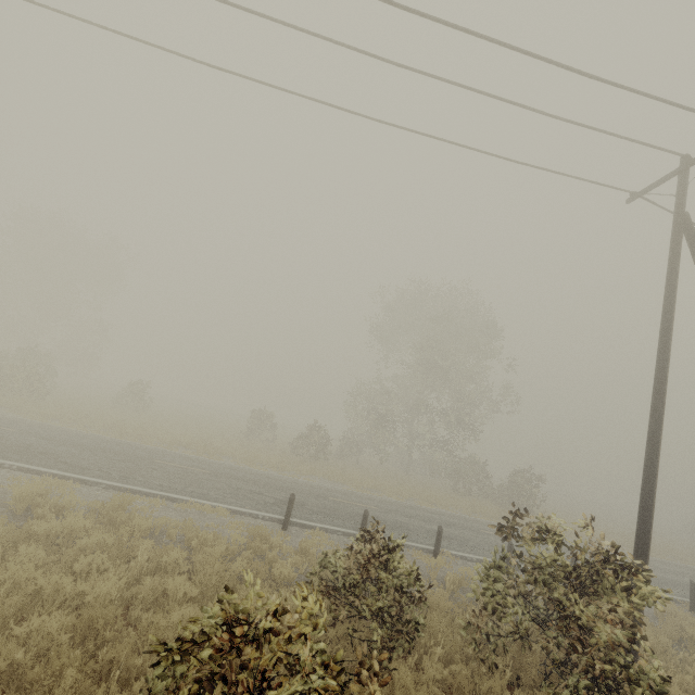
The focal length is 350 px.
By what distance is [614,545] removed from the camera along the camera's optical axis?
520cm

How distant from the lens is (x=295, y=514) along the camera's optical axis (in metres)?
12.0

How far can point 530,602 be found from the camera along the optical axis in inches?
246

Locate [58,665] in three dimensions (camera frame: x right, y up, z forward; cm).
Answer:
(-310, -341, 373)

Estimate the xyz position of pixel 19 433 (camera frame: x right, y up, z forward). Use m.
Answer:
(-12.33, -3.24, 13.05)

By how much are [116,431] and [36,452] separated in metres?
7.94

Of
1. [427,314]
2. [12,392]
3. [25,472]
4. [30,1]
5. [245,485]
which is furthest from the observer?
[427,314]

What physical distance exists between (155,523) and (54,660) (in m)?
4.67

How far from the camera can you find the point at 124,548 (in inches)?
269

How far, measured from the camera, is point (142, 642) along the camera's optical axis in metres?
4.81

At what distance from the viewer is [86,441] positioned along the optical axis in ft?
47.6

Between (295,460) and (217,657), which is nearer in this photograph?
(217,657)

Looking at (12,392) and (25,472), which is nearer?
(25,472)

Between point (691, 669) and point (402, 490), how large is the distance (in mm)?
16097

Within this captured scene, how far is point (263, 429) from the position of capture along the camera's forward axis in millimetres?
30719

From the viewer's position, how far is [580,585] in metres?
5.66

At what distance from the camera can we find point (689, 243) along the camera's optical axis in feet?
27.2

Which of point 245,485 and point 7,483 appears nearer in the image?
point 7,483

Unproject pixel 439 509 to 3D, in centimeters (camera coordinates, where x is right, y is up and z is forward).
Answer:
(519, -918, 1966)

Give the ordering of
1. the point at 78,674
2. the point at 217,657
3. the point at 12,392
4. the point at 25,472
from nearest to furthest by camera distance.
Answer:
the point at 217,657 → the point at 78,674 → the point at 25,472 → the point at 12,392
